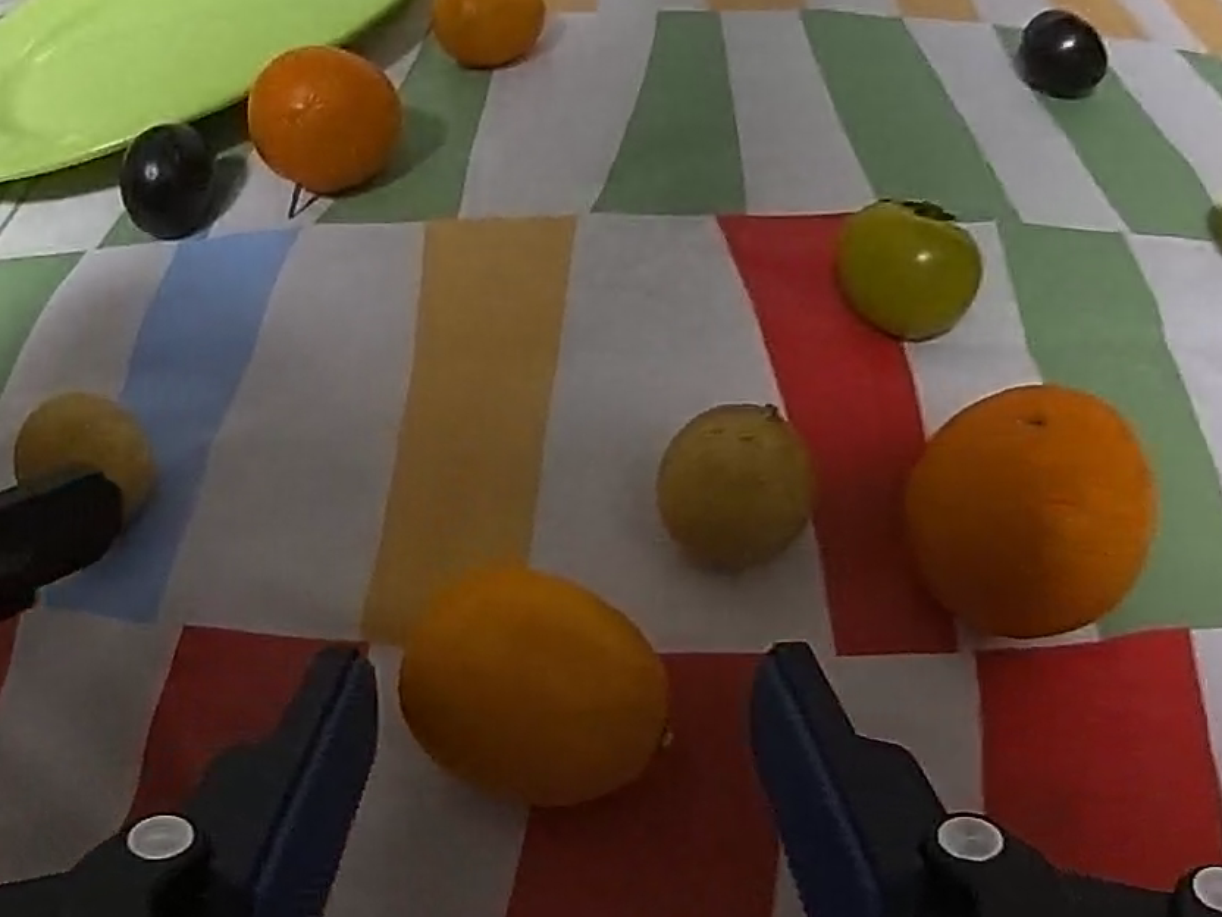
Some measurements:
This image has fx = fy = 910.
1. Reading the photo as a north-up map, which of the green persimmon-like fruit near (911, 268) or the dull yellow-brown fruit near (735, 488) would you reach first when walking in from its southern edge?
The dull yellow-brown fruit.
2. Drawing a vertical divider line midway between the dull yellow-brown fruit near (735, 488) and the smooth oval orange fruit near (536, 685), which side of it is the smooth oval orange fruit near (536, 685) on, right or left?
Left.
3. A robot reported the green persimmon-like fruit near (911, 268) as the more distant object compared with the smooth oval orange fruit near (536, 685). Was that report accurate?
Yes.
4. Suppose a lens blur is added that grows stronger with distance from the camera. Which of the green persimmon-like fruit near (911, 268) or the smooth oval orange fruit near (536, 685) would be more blurred?
The green persimmon-like fruit.
